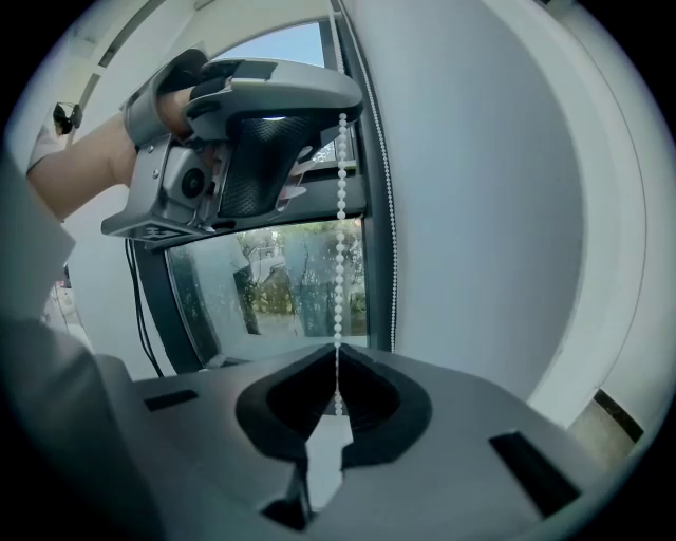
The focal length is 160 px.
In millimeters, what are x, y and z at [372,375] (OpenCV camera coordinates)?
(16, 52, 68)

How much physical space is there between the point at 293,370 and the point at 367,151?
0.282 meters

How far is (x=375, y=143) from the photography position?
20.9 cm

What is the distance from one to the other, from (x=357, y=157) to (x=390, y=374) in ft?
1.031

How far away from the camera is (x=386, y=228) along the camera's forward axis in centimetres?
23.3

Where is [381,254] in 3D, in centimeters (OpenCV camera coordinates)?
(6.6, -2.2, 23.9)

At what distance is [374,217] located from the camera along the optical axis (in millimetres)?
233

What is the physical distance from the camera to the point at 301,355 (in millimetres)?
84

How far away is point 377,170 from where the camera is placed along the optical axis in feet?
0.715

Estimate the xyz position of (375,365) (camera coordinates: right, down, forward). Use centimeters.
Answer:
(1.9, 5.0, 7.4)

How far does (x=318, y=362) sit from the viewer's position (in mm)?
82

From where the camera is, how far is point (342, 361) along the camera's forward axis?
0.300 feet

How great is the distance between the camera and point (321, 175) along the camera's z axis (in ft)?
0.889

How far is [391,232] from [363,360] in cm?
19.7

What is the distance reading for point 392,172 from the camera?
0.689ft

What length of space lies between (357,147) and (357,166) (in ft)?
0.126
